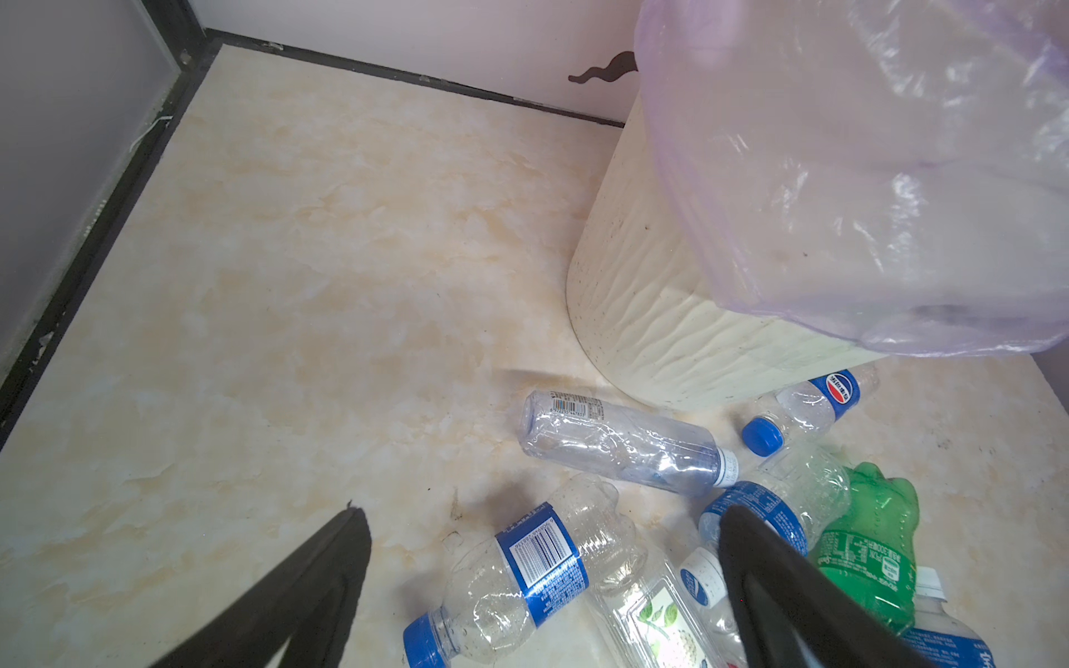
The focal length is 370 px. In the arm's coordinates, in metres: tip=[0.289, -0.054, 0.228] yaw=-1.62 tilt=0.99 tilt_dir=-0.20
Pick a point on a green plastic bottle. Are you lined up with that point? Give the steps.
Green plastic bottle: pixel (863, 555)
Spot straight below the gripper: (475, 538)
Error right in the picture ~ 0.306 m
Error up in the picture ~ -0.015 m
Picture right, in the arm's axes = (cos(yaw), sin(yaw)) = (cos(-1.62), sin(-1.62)) = (-0.049, -0.999)
Picture up, in the arm's axes = (-sin(yaw), cos(yaw)) = (0.999, -0.049)
Move = error right * picture right + error up * picture up = 0.306 * (-0.049, -0.999) + (-0.015) * (0.999, -0.049) = (-0.030, -0.305) m
Goal = tip + move = (0.289, -0.054) + (-0.030, -0.305) = (0.259, -0.359) m
Distance to move = sqrt((-0.030)**2 + (-0.305)**2) = 0.306 m
Lined up (within 0.02 m)? 0.306 >= 0.02, so no
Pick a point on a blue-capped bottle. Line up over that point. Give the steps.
Blue-capped bottle: pixel (803, 409)
Spot straight below the gripper: (475, 538)
Error right in the picture ~ 0.298 m
Error up in the picture ~ 0.096 m
Picture right, in the arm's axes = (cos(yaw), sin(yaw)) = (cos(-1.62), sin(-1.62)) = (-0.049, -0.999)
Picture up, in the arm's axes = (-sin(yaw), cos(yaw)) = (0.999, -0.049)
Move = error right * picture right + error up * picture up = 0.298 * (-0.049, -0.999) + 0.096 * (0.999, -0.049) = (0.081, -0.302) m
Goal = tip + move = (0.289, -0.054) + (0.081, -0.302) = (0.370, -0.356) m
Distance to move = sqrt(0.081**2 + (-0.302)**2) = 0.313 m
Lined up to begin with (within 0.02 m)? 0.313 >= 0.02, so no
